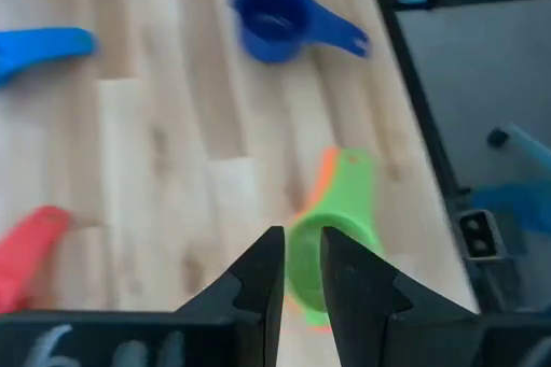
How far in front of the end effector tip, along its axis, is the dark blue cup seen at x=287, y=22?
Estimated 31.6 cm.

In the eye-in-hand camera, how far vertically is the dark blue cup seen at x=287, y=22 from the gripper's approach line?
Jog 9.1 cm up.

